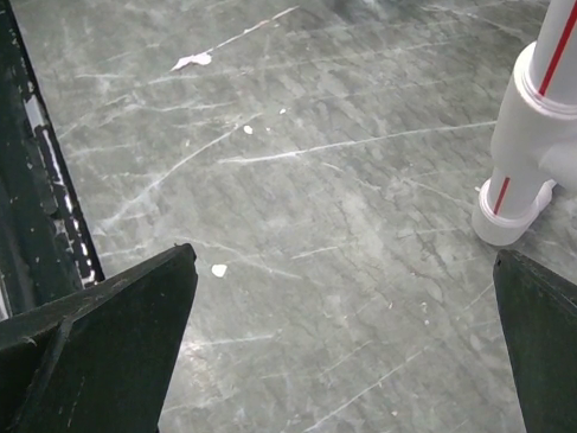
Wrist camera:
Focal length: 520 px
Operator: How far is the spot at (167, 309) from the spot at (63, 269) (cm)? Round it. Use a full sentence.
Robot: The direct distance between the spot at (167, 309) and the spot at (63, 269) works out to 27 centimetres.
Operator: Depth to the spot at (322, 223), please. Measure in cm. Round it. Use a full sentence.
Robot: The estimated depth of the spot at (322, 223) from the camera is 35 centimetres.
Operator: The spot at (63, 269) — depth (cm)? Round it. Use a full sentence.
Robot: The spot at (63, 269) has a depth from the camera of 38 centimetres.
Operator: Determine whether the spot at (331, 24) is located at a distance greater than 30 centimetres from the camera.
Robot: Yes
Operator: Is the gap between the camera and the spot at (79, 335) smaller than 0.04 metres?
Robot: No
